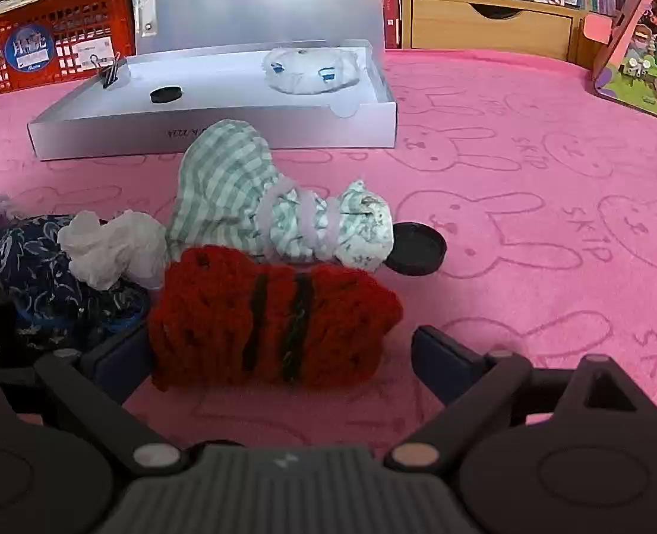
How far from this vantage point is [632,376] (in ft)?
0.52

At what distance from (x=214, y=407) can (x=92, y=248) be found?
76mm

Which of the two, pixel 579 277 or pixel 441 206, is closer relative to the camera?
pixel 579 277

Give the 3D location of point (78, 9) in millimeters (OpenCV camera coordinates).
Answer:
(-344, -354, 466)

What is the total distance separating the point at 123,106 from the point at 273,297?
0.37m

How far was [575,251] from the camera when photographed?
221mm

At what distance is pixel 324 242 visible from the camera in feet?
0.59

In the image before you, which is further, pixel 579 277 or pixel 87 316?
pixel 579 277

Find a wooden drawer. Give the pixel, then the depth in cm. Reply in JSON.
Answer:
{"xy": [488, 19], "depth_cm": 48.9}

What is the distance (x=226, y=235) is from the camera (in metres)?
0.17

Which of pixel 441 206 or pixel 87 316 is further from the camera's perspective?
pixel 441 206

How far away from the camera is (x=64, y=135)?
0.967 ft

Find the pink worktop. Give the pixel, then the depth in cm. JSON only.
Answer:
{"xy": [529, 201], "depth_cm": 26.0}

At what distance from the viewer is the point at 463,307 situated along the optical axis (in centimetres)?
19.4

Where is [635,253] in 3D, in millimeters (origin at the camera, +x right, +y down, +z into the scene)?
(184, -3, 218)

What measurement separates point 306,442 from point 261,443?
1.5cm

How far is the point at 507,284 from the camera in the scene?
20.4 cm

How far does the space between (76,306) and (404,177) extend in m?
0.21

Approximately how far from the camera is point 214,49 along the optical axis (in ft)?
1.50

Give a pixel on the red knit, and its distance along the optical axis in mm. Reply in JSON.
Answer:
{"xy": [268, 319], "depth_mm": 133}
